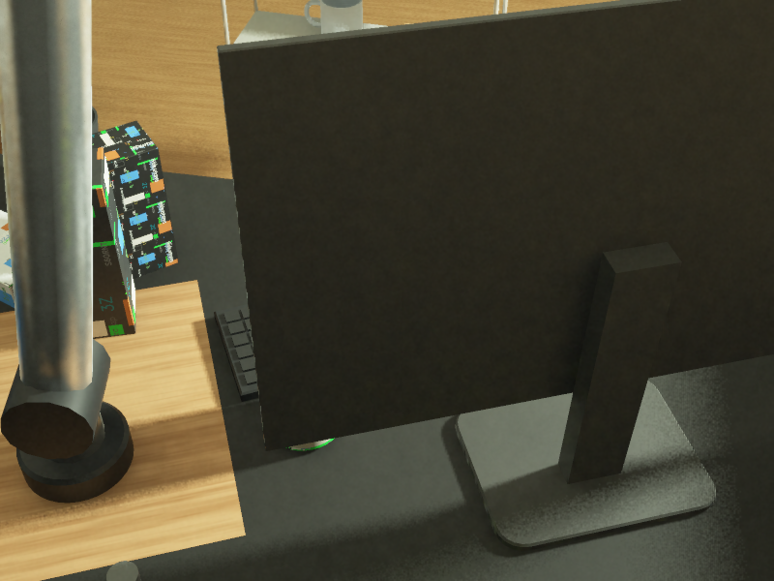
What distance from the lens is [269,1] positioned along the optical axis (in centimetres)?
346.3

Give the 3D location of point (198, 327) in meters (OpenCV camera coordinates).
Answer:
(-0.210, 0.042, 1.092)

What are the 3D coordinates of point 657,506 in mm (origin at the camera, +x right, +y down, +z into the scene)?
(252, 202, 913)

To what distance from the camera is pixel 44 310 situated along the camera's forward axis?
77.7 centimetres

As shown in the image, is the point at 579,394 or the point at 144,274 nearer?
the point at 579,394

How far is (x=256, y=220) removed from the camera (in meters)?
0.661

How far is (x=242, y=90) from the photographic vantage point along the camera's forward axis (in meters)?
0.592

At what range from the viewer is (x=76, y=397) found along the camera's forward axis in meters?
0.852

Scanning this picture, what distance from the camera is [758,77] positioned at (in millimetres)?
686

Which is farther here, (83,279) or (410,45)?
(83,279)

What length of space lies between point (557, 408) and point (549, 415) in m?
0.014

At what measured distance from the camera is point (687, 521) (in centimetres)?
91.4

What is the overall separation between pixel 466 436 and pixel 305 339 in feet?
0.934

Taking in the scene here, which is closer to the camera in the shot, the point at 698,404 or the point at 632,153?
the point at 632,153

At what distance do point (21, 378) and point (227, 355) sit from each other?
9.55 inches

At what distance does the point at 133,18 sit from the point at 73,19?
9.585 ft

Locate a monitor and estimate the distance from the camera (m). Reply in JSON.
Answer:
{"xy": [511, 241], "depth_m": 0.734}

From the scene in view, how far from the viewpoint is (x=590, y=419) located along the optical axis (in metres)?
0.869
